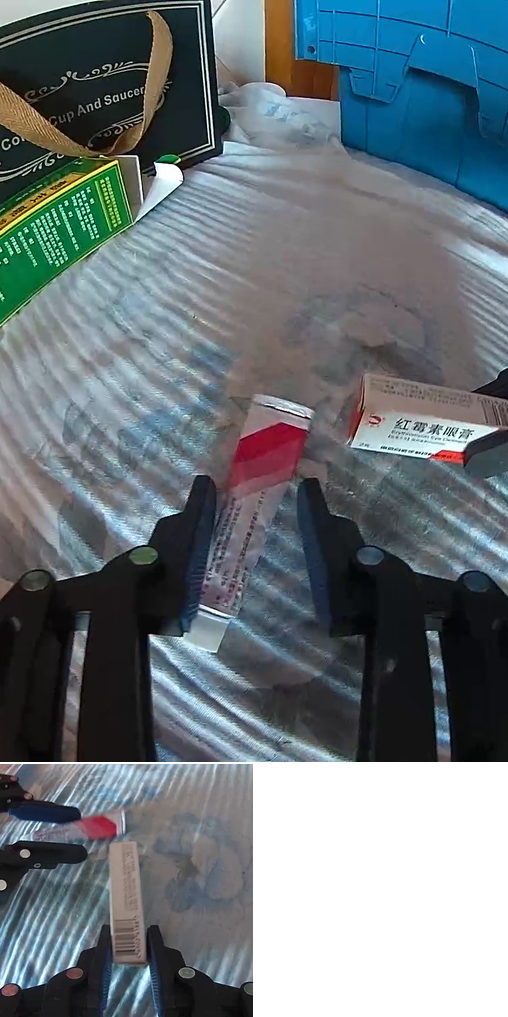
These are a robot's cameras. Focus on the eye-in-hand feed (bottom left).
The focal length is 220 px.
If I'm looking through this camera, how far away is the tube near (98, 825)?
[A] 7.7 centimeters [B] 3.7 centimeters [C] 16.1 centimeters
C
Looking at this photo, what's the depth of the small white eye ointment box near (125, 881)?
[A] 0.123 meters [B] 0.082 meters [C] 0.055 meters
A
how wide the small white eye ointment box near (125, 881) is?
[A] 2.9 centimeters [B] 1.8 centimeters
B
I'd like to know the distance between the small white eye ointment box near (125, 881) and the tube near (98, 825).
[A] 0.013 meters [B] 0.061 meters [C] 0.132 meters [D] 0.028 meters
B
